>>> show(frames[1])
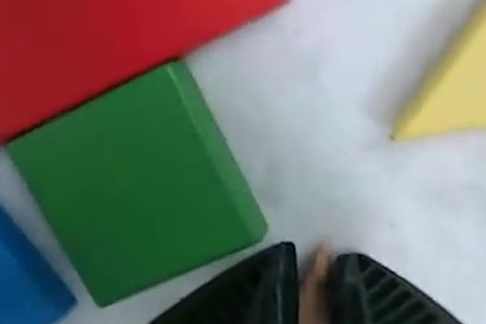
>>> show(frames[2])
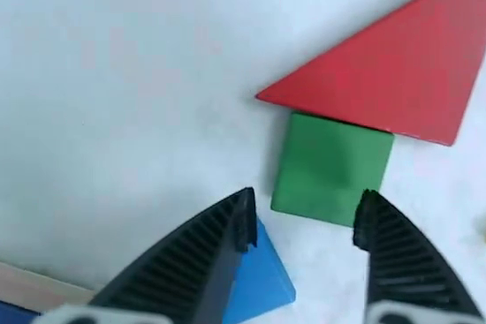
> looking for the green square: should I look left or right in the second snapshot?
right
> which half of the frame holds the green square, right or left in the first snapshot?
left
